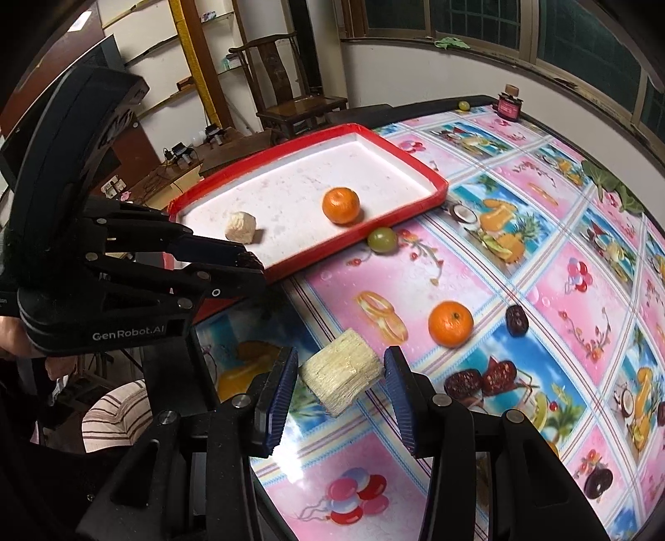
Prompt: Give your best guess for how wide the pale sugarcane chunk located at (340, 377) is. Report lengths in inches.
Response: around 1.3 inches

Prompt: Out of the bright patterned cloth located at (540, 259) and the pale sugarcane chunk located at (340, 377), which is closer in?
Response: the pale sugarcane chunk

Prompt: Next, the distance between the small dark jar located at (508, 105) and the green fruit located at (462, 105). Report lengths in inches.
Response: around 4.6 inches

